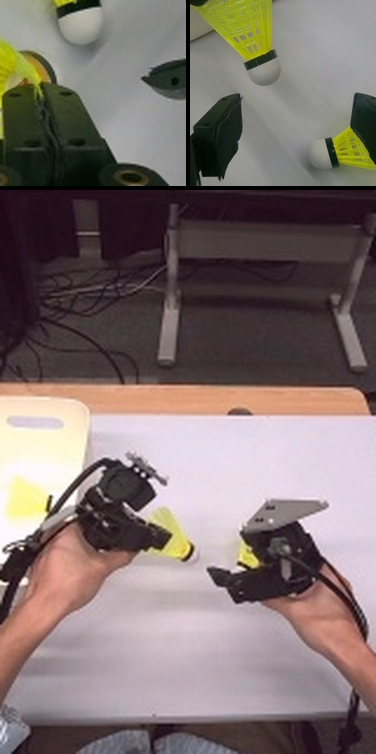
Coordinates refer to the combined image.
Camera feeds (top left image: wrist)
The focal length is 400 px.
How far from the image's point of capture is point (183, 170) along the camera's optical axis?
0.259 m

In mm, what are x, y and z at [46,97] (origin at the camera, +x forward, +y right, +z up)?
(124, -15, -1)

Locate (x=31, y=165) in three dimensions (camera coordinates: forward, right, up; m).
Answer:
(0.086, -0.013, -0.016)

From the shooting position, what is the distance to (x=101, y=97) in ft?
0.826

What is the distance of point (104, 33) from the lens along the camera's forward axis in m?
0.267

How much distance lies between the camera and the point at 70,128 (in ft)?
0.314

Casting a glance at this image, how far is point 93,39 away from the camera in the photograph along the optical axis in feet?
0.800

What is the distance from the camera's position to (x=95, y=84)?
0.831ft

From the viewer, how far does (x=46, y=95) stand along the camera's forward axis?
4.94 inches

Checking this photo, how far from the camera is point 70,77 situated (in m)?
0.248

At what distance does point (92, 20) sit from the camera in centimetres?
23.6

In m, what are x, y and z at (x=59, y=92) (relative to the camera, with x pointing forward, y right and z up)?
(0.128, -0.011, 0.000)
